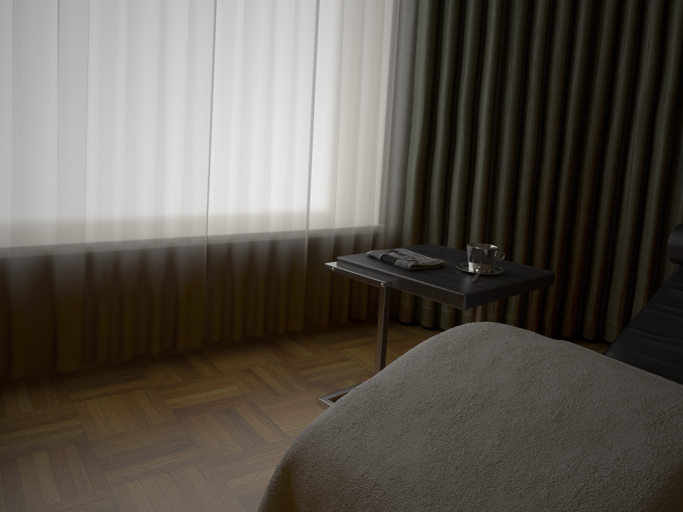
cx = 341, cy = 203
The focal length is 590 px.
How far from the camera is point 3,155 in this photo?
192 centimetres

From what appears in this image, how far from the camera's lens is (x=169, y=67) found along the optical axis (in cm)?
217

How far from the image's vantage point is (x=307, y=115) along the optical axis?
8.19 ft

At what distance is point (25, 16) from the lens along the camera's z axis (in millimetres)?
1878

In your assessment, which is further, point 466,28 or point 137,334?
point 466,28

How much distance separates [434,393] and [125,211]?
1.43 m

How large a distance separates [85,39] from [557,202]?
2055 mm

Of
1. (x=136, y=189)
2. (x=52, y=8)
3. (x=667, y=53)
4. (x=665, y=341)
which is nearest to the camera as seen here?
(x=665, y=341)

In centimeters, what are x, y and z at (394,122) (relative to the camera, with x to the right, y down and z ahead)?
(25, -38, 275)

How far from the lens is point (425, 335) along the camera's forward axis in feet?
9.05

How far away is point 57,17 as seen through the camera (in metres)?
1.95

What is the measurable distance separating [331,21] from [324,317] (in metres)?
1.31

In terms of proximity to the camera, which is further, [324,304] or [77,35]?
[324,304]

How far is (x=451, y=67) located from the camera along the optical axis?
266 cm

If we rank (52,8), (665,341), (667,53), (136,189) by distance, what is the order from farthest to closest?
(667,53)
(136,189)
(52,8)
(665,341)

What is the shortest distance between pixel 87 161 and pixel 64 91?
0.25 m

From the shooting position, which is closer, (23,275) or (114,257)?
(23,275)

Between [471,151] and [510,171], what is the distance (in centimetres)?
20

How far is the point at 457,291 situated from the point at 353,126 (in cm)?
121

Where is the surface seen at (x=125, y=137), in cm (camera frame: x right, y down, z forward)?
(-77, -24, 211)

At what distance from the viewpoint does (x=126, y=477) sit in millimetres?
1551

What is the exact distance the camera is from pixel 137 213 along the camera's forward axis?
7.11 feet

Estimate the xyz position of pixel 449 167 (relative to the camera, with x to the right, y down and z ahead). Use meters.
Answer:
(0.51, -0.17, 2.79)
